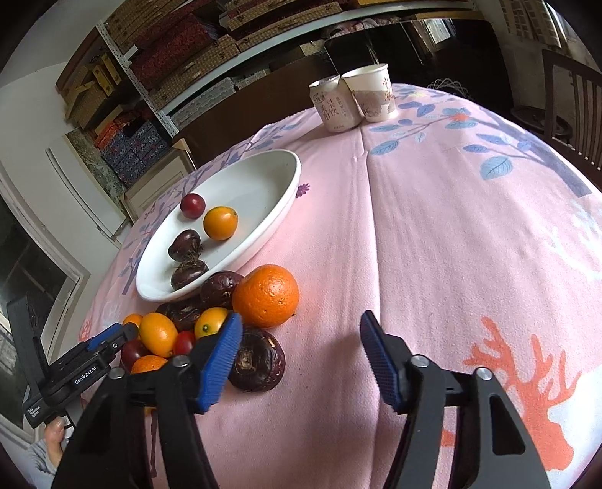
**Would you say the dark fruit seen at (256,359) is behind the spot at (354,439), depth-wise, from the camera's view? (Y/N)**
Y

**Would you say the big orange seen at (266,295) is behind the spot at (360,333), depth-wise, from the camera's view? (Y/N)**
Y

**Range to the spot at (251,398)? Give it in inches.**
Roughly 4.9 inches

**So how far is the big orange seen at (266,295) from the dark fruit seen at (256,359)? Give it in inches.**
Roughly 1.5 inches

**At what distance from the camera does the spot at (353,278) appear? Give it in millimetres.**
Roughly 154 millimetres

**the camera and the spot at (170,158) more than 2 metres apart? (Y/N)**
N

